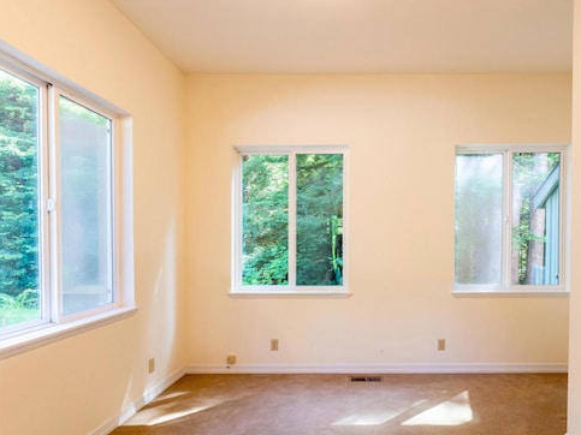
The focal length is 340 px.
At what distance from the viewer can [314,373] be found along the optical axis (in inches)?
124

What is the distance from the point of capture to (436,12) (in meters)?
2.22

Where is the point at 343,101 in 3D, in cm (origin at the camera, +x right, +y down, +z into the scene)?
(52, -111, 321)

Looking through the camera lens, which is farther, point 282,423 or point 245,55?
point 245,55

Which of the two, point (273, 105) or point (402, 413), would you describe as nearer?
point (402, 413)

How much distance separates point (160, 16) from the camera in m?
2.43

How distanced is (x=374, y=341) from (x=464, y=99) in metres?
2.47

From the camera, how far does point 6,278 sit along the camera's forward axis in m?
1.77

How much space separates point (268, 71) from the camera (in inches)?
127

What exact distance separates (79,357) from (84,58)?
175 centimetres

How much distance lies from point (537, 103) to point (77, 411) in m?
4.31

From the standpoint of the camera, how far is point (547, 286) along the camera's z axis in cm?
310

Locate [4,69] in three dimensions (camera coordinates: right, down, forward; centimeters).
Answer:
(-139, -73, 178)

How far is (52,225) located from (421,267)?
285cm

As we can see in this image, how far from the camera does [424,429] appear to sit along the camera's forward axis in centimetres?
216

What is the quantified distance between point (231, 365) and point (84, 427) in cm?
135

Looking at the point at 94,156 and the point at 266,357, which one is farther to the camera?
the point at 266,357

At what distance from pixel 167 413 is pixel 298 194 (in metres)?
2.11

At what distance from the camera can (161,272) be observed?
9.63 ft

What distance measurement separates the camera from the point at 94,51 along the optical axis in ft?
7.17

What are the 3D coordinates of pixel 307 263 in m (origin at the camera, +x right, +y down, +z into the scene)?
(0.18, 0.46, 3.35)
